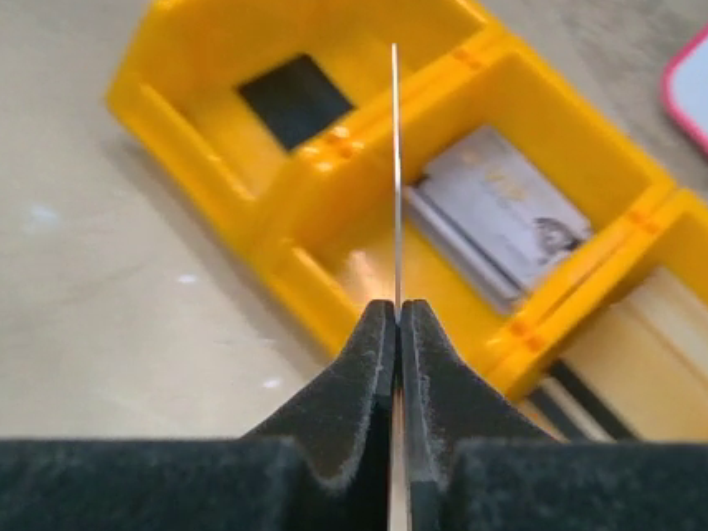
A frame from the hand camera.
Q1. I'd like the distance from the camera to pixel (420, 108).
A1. 34.8 centimeters

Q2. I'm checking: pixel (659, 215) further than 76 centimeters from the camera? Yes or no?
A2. no

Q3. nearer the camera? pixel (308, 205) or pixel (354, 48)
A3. pixel (308, 205)

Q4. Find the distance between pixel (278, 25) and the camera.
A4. 41.7 centimeters

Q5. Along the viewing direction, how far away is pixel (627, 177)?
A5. 35.9 centimeters

